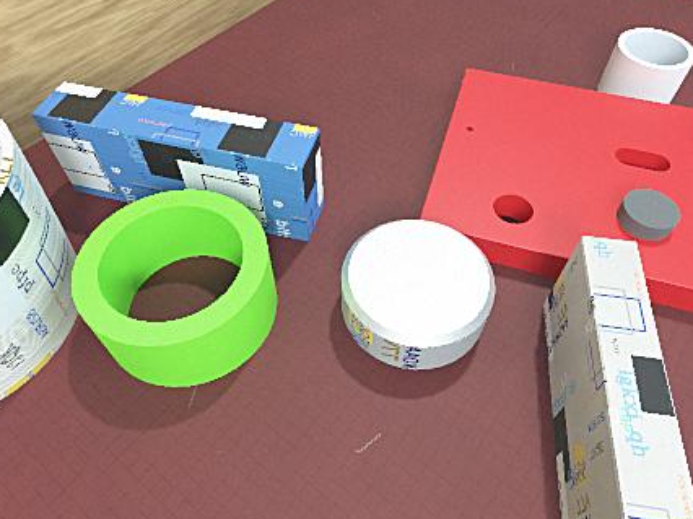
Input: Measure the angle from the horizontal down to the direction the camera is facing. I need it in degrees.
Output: Approximately 54°
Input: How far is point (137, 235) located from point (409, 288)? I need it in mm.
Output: Approximately 159 millimeters
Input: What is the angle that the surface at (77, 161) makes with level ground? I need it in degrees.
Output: Approximately 90°
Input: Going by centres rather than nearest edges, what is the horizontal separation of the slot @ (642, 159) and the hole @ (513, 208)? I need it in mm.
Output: Approximately 108 millimeters
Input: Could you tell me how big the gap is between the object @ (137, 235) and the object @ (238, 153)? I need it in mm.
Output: Approximately 14 millimeters
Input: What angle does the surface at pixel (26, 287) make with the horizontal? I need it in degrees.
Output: Approximately 86°
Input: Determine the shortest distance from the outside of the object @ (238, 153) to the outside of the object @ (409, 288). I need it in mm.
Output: Approximately 39 millimeters
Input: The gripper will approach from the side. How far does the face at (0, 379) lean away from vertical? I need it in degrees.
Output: Approximately 5°
